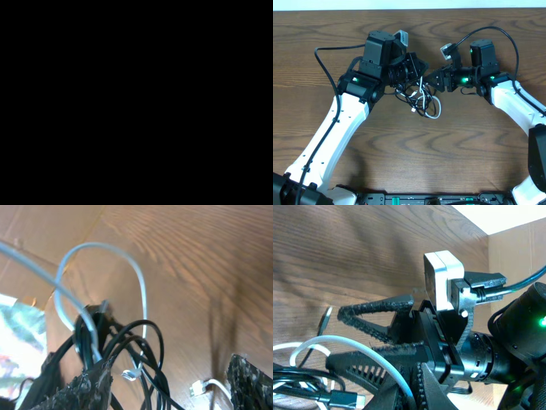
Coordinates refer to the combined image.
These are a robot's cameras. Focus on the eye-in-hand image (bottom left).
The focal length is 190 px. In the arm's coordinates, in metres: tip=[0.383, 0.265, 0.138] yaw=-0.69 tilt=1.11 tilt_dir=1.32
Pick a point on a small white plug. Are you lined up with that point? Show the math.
Small white plug: pixel (196, 388)
Spot straight below the gripper: (259, 398)
Offset right in the image ~ -0.070 m
Offset up in the image ~ 0.015 m
Image right, in the arm's axes = (cos(yaw), sin(yaw)) = (cos(-0.69), sin(-0.69)) = (0.771, -0.637)
Image up, in the arm's axes = (-sin(yaw), cos(yaw)) = (0.637, 0.771)
Move = offset right * image right + offset up * image up = -0.070 * (0.771, -0.637) + 0.015 * (0.637, 0.771) = (-0.044, 0.056) m
Goal = tip + move = (0.383, 0.265) + (-0.044, 0.056) = (0.339, 0.321) m
Length of the move = sqrt((-0.044)**2 + 0.056**2) = 0.071 m
Lined up (within 0.02 m)? 0.071 >= 0.02, so no
